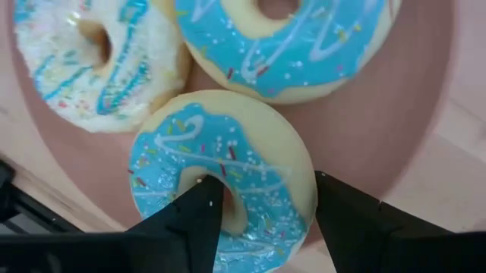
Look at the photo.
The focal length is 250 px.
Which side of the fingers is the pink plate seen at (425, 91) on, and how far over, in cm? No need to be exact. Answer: right 7 cm
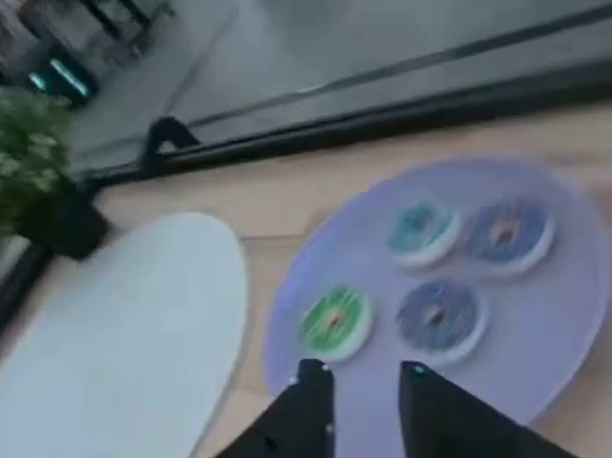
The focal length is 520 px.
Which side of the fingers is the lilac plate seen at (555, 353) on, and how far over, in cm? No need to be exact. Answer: right 10 cm
